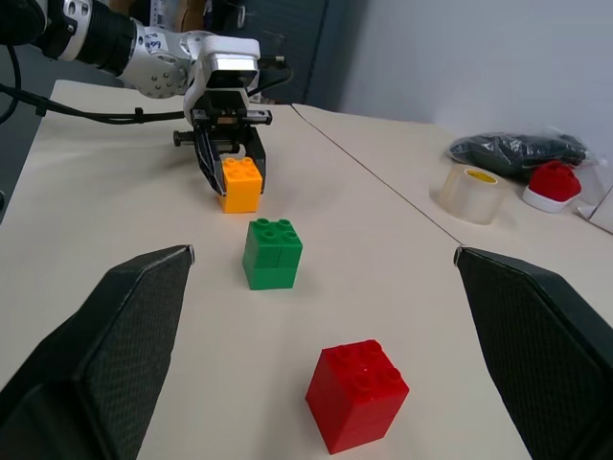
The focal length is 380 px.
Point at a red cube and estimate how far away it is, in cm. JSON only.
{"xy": [357, 395], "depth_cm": 16.0}
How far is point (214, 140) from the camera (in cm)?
36.5
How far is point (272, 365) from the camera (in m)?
0.211
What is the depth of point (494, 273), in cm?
8.3
